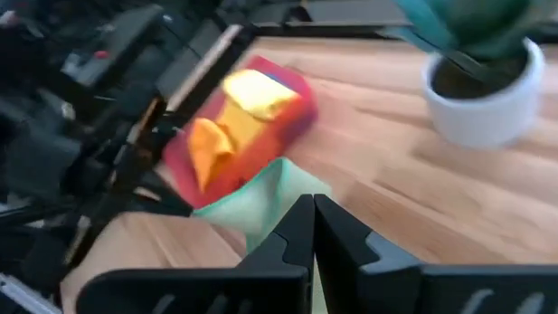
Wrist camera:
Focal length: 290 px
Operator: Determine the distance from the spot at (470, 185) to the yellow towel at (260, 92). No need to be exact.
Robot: Approximately 308 millimetres
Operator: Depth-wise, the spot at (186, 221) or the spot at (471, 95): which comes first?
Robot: The spot at (471, 95)
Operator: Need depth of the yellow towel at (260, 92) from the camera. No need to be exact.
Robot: Approximately 457 millimetres
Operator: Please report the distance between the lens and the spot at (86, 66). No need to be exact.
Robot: Approximately 1000 millimetres
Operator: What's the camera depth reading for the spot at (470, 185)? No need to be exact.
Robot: Approximately 291 millimetres
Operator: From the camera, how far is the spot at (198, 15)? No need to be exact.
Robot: Approximately 3501 millimetres
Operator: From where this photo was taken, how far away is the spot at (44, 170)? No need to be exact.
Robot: Approximately 242 millimetres
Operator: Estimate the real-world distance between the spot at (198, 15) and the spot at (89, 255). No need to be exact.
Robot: Approximately 3483 millimetres
